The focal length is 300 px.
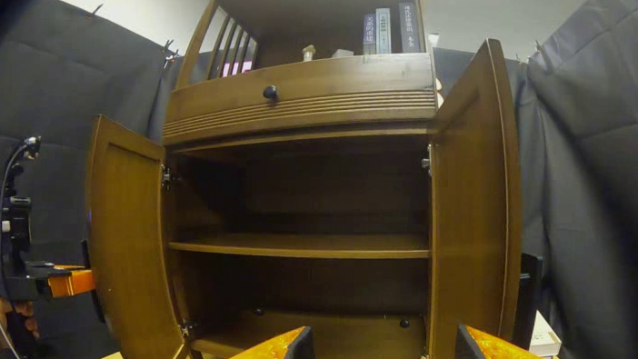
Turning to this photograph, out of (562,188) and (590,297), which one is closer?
(590,297)

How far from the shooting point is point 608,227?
0.55 metres

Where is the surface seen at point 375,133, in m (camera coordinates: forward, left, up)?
(0.450, -0.087, 0.084)

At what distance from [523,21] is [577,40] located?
702 millimetres

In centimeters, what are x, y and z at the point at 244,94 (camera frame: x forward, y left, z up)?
(52.0, 14.5, 17.9)

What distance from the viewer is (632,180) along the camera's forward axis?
1.437 ft

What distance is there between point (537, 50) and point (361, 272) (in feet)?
4.63

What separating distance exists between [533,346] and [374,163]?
628 millimetres

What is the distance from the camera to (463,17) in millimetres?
1277

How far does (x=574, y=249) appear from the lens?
2.305ft

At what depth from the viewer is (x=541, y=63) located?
0.97 metres

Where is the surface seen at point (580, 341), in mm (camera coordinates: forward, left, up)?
(537, -856, -619)

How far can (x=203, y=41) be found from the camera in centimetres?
65.5

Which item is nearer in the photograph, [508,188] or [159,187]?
[508,188]

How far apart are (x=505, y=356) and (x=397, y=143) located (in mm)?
456

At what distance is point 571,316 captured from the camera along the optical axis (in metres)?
0.63

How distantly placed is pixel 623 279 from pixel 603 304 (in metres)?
0.13

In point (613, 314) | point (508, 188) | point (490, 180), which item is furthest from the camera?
point (613, 314)

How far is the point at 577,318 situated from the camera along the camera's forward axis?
596 millimetres

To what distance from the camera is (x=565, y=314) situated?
66.7cm

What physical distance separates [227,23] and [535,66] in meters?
1.34

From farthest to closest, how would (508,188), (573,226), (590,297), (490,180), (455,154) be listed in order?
(573,226)
(590,297)
(455,154)
(490,180)
(508,188)
